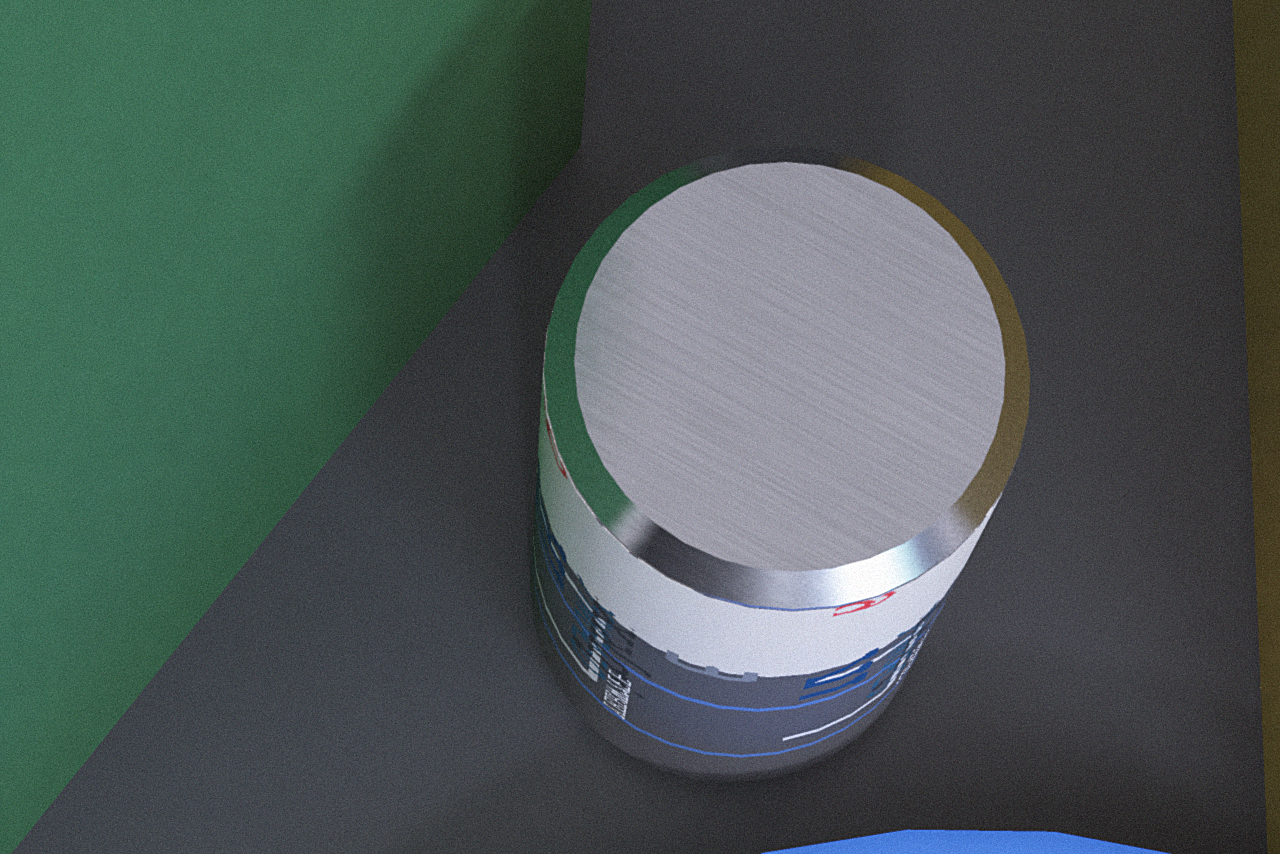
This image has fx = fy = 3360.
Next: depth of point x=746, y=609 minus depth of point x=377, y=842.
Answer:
approx. -10.5 cm
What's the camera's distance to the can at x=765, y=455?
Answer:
approx. 44.6 cm
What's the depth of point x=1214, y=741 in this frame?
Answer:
approx. 56.3 cm
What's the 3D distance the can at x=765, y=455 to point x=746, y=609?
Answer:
approx. 2.1 cm
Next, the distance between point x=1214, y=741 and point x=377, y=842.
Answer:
approx. 14.1 cm
